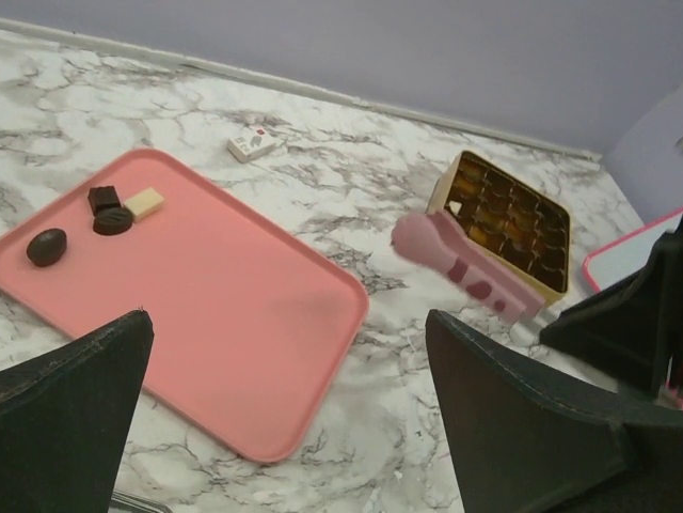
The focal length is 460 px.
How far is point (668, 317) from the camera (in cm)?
25.1
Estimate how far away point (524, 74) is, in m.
0.76
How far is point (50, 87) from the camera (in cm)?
52.5
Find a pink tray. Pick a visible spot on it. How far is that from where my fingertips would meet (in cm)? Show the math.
Where the fingertips would meet: at (286, 320), depth ≈ 14.9 cm
Pink tray: at (256, 309), depth ≈ 44.9 cm
Forward = object depth - fingertip depth = 44.9 - 14.9 = 30.0 cm
Right of the fingertips ≈ -4.4 cm
Down from the fingertips ≈ 2.7 cm
Total distance = √(forward² + right² + down²) = √(30.0² + (-4.4)² + 2.7²) = 30.4 cm
